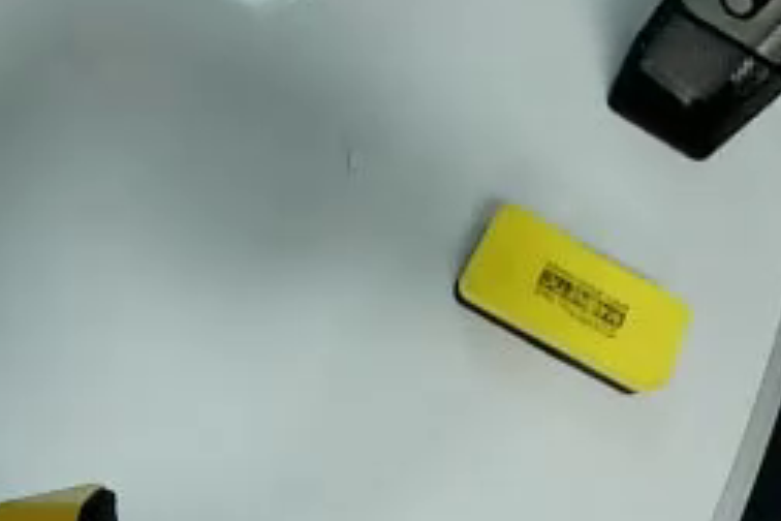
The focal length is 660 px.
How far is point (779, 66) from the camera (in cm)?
29.0
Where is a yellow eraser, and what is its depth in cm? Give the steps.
Pixel: (528, 274)
Endpoints: (478, 248), (673, 357)
Apparent span = √((673 − 478)² + (357 − 248)²) = 223 px
Physical span ≈ 10.7 cm
Depth = focal length × physical span ÷ apparent span = 660 × 10.7 ÷ 223 = 31.7 cm
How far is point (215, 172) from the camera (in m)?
0.304
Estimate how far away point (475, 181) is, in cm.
33.7
